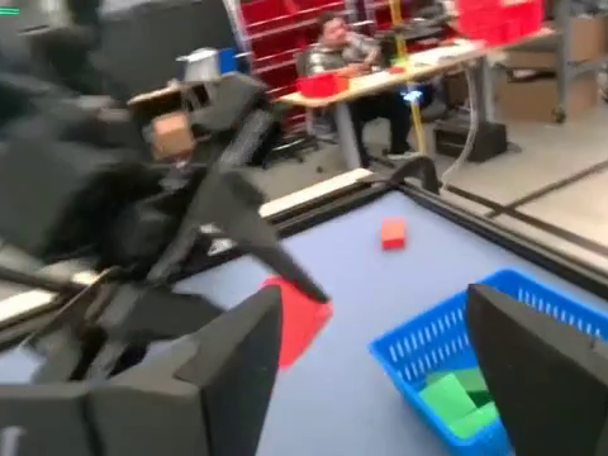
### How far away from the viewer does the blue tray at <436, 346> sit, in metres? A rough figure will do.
About 0.34 metres

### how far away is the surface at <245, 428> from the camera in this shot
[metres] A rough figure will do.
About 0.08 metres

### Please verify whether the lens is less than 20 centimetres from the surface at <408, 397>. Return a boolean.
False

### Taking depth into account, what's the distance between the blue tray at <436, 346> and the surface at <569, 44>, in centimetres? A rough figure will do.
About 337 centimetres

